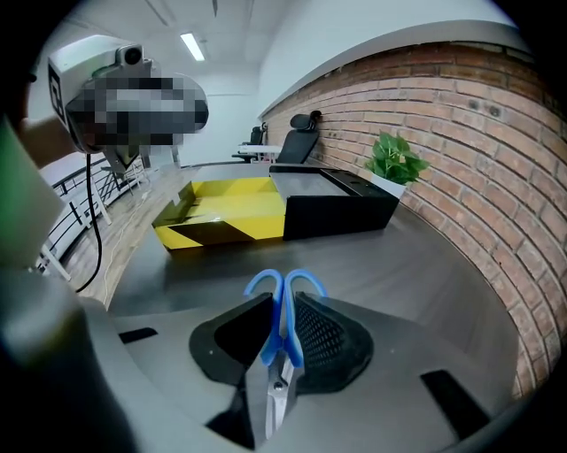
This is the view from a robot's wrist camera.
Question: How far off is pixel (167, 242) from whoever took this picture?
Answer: Roughly 6.7 inches.

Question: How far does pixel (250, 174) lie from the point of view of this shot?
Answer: Roughly 20.5 inches.

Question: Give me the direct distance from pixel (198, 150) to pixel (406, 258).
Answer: Roughly 185.0 inches.

